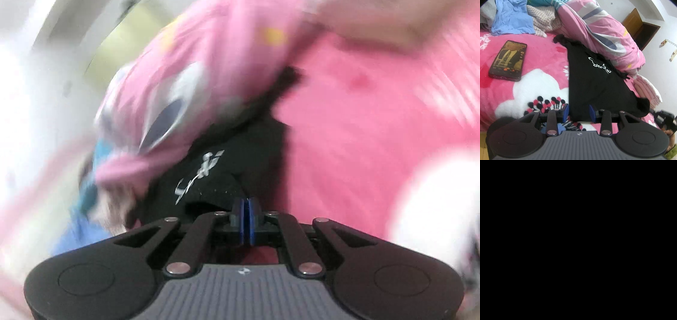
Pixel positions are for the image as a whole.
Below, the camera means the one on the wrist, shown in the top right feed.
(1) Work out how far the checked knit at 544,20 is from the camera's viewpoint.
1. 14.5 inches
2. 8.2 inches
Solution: 1.
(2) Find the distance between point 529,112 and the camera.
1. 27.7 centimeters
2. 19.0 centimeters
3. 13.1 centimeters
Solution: 3.
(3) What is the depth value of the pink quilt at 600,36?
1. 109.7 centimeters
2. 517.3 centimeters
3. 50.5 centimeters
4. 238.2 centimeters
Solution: 3.
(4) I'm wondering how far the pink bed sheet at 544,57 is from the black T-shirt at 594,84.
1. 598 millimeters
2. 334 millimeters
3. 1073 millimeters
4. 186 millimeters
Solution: 4.
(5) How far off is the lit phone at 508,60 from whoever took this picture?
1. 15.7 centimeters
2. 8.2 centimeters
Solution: 1.
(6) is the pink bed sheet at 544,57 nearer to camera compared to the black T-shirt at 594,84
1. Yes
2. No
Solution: 1.
